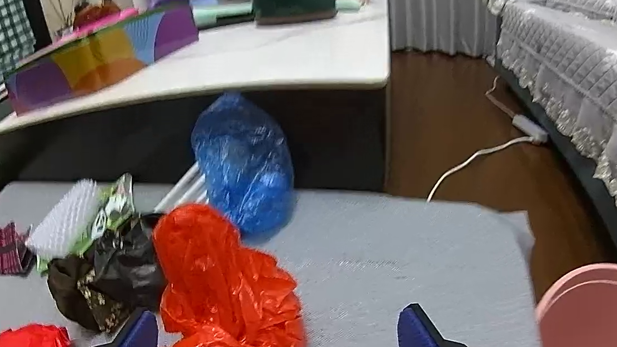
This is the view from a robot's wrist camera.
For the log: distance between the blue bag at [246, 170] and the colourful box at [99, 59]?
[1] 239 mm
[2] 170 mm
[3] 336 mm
[1]

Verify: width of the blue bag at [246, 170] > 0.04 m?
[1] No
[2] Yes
[2]

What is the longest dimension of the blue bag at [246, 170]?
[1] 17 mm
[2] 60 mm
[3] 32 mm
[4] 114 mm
[4]

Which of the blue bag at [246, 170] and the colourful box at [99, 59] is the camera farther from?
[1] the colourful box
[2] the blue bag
[1]

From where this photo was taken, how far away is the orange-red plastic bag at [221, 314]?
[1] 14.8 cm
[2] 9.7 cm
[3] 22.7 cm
[1]

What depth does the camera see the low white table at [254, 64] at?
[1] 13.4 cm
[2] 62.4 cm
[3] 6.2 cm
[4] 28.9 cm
[4]

